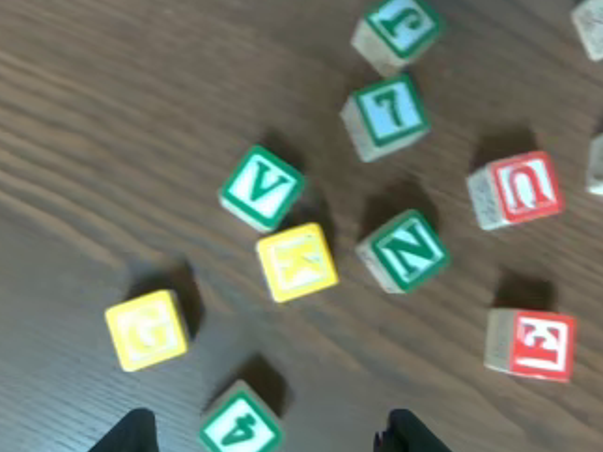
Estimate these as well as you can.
the yellow-edged block at (294, 251) span across: 1.2 inches.
